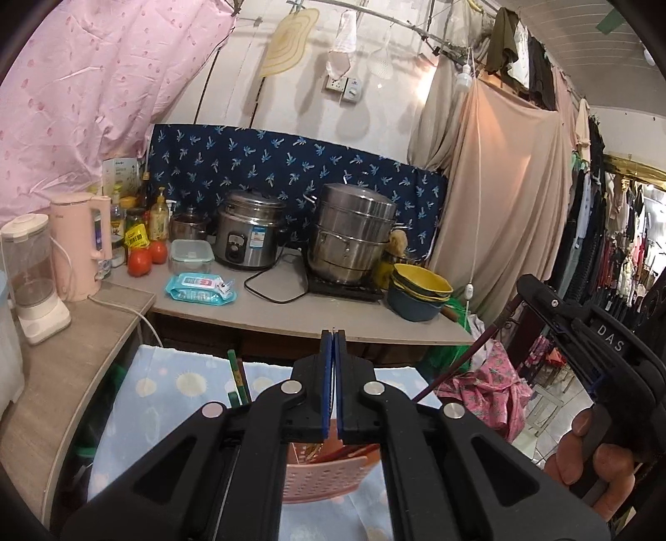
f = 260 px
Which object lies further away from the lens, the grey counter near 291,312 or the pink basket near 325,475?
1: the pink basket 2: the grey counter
2
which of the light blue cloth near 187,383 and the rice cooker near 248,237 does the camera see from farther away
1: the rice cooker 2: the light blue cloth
1
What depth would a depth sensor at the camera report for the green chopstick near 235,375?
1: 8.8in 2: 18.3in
1
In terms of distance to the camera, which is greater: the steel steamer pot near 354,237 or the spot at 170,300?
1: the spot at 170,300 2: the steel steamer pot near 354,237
2
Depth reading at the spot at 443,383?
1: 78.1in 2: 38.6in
2
